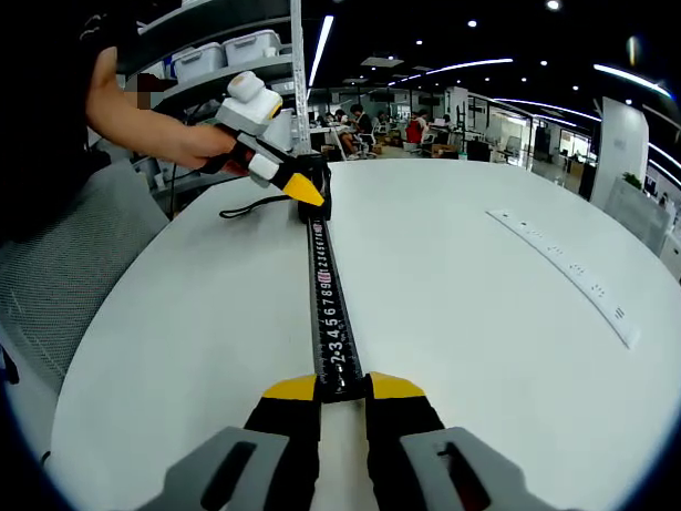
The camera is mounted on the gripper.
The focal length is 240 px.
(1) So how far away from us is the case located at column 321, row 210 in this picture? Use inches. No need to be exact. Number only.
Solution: 12
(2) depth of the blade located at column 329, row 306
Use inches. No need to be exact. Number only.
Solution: 6
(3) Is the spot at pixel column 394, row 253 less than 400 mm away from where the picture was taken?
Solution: yes
